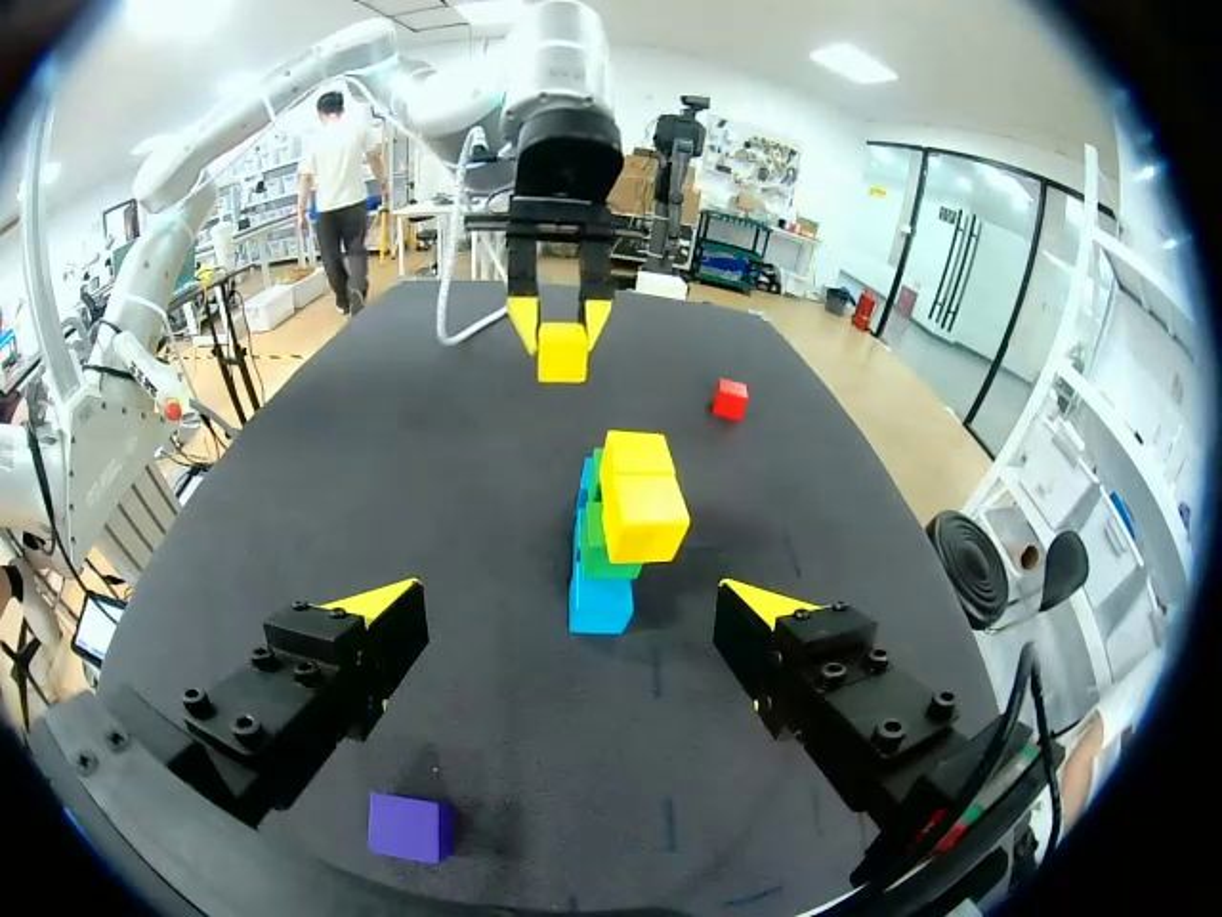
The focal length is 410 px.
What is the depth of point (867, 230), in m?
3.32
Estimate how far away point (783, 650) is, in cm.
6.5
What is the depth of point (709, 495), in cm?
30.3
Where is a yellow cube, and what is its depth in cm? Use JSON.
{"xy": [562, 339], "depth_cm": 24.9}
